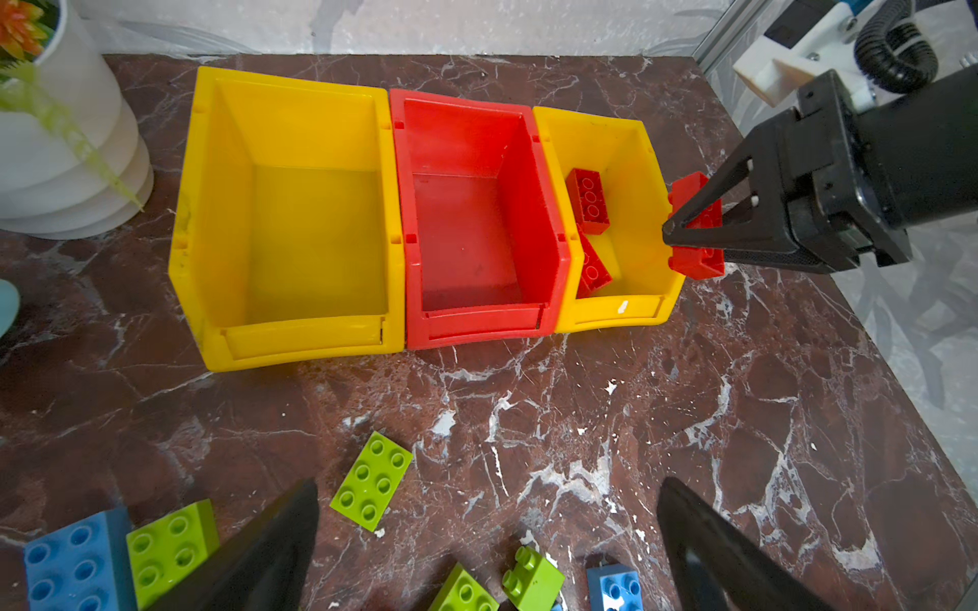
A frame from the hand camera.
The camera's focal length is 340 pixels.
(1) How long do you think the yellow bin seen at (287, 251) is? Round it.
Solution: roughly 18 cm
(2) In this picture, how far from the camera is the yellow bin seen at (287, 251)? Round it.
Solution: roughly 27 cm
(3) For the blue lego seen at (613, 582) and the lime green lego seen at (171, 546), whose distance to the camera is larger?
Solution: the blue lego
